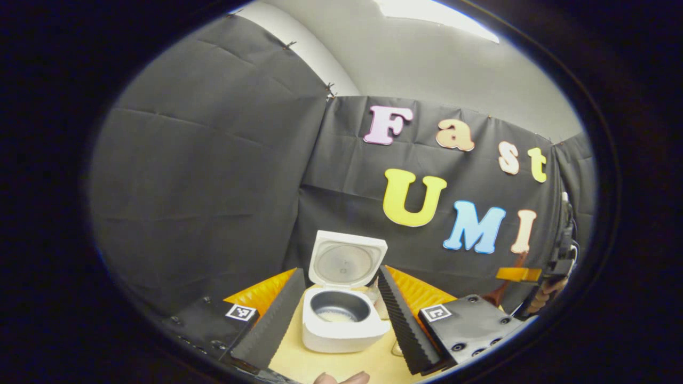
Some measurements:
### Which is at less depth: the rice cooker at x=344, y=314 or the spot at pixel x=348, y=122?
the rice cooker at x=344, y=314

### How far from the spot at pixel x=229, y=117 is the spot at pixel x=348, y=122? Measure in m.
approx. 0.833 m

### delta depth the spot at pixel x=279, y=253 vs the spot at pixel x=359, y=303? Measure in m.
approx. 0.509 m

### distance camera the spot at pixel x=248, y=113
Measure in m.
approx. 0.653 m

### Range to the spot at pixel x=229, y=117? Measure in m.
approx. 0.565 m

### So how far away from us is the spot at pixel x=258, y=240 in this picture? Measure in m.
approx. 0.858 m

